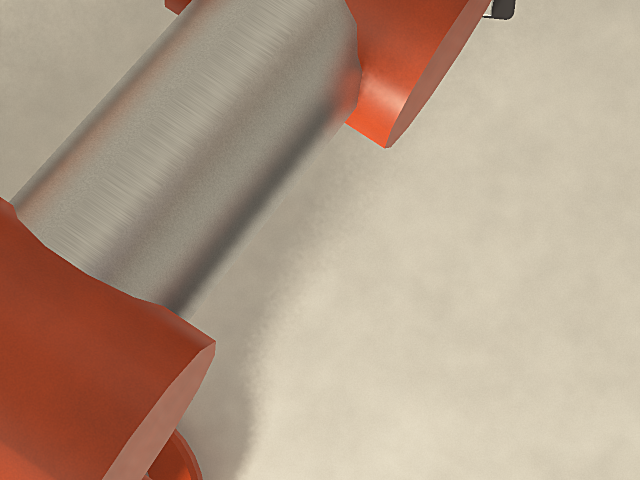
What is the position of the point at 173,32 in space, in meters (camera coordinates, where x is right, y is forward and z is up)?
(-0.059, 0.606, 0.084)

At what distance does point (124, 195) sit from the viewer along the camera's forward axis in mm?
551

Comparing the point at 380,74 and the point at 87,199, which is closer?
the point at 87,199

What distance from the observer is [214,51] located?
58.6cm

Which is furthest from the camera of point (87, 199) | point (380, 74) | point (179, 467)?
point (179, 467)

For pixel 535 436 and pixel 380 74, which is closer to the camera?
pixel 380 74

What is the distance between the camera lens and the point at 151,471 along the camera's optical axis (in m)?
1.00

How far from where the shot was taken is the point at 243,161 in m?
0.58

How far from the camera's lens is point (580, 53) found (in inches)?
41.51

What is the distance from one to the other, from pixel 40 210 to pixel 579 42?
0.59 meters

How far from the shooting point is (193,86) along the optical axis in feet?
1.89

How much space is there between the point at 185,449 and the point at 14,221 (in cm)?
48.2

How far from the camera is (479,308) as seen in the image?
3.399ft

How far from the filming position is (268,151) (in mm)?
585

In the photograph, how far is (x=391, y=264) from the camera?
104.1cm

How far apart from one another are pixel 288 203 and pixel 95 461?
1.849 ft

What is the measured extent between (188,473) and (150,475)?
0.99 inches

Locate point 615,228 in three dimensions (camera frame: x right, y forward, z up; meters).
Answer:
(0.204, 1.039, 0.008)

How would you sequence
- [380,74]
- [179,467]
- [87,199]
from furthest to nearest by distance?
[179,467] > [380,74] > [87,199]

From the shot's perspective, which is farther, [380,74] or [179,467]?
[179,467]

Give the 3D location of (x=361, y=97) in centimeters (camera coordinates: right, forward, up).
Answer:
(1.7, 63.1, 6.0)

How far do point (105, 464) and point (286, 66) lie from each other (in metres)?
0.18

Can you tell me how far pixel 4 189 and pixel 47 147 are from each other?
0.04 m
